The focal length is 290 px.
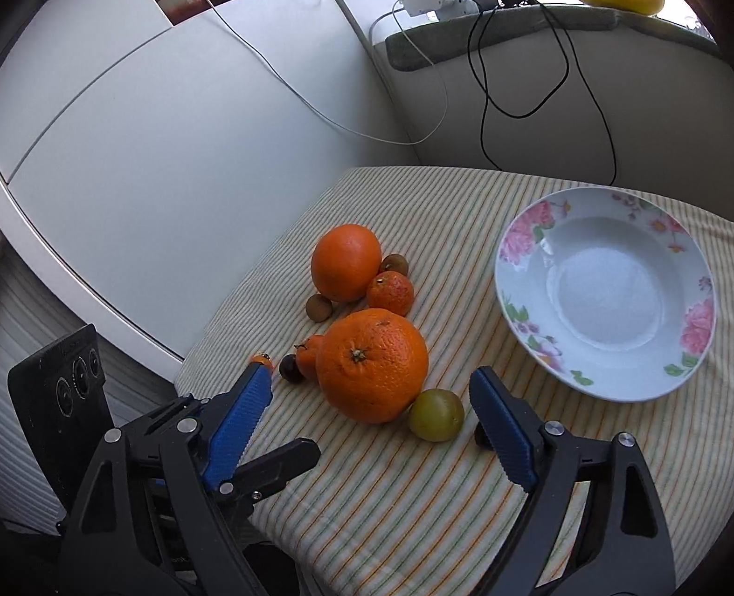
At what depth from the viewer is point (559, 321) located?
0.521 ft

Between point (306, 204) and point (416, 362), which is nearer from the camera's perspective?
point (416, 362)

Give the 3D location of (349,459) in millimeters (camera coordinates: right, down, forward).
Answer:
(-12, 110, 173)

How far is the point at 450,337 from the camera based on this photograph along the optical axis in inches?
7.95

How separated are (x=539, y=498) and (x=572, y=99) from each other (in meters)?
0.492

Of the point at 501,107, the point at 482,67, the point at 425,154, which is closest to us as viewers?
the point at 482,67

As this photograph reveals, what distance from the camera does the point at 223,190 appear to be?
0.347 m

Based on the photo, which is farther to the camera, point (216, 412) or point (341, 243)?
point (341, 243)

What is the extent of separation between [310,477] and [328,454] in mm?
23

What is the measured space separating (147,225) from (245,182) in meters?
0.156

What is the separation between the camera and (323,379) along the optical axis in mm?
167

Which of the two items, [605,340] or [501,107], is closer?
[605,340]

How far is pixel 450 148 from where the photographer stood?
51.1cm

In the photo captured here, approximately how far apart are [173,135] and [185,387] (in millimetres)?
336

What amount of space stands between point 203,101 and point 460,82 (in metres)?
0.409

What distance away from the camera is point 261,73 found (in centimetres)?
31.3

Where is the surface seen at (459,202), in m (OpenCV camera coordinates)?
(0.098, -0.100, 0.281)

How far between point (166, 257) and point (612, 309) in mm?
477

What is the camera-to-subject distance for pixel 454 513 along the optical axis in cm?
12.4

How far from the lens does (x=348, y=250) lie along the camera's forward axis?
240 millimetres

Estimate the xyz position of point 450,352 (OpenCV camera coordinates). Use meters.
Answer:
(0.059, 0.039, 0.194)

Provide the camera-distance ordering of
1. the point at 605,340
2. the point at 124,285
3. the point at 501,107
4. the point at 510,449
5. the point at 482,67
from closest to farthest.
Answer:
the point at 510,449 < the point at 605,340 < the point at 124,285 < the point at 482,67 < the point at 501,107

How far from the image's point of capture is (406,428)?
0.172 meters
